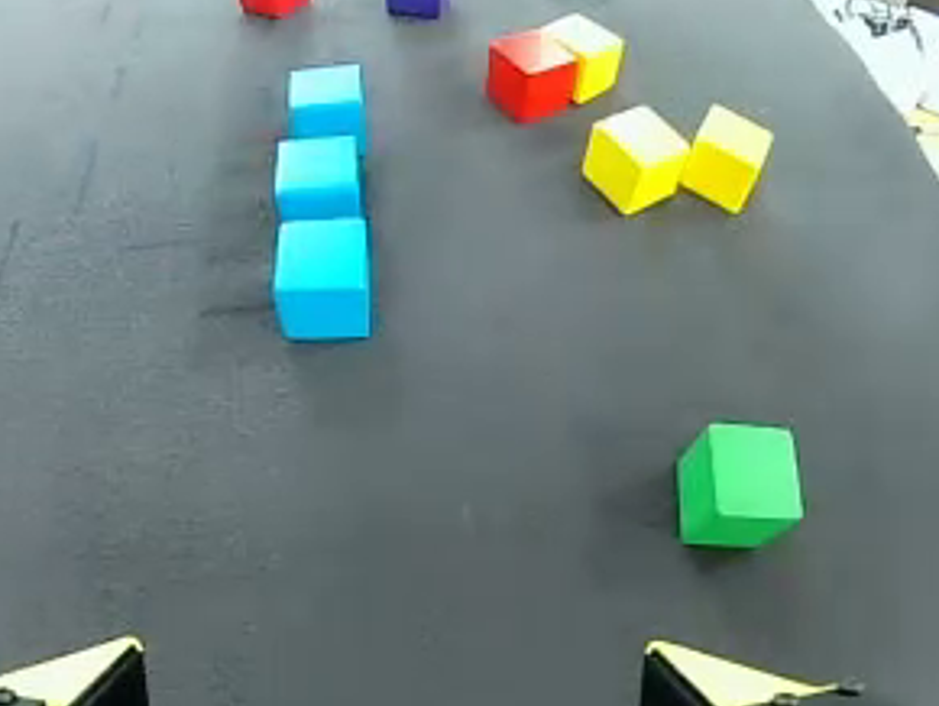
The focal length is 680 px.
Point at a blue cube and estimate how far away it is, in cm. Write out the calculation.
Location: (318, 257)
Edge pixels: (322, 221), (322, 338)
Apparent size = 338 − 221 = 117 px
Physical size ≈ 4.0 cm
Distance = focal length × physical size / apparent size = 680 × 4.0 / 117 = 23.2 cm
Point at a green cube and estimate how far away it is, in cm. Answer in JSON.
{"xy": [736, 477], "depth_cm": 18.4}
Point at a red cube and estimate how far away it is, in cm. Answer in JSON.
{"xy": [529, 66], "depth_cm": 27.3}
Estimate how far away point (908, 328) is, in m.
0.241
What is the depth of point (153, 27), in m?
0.349
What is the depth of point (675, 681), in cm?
9.5
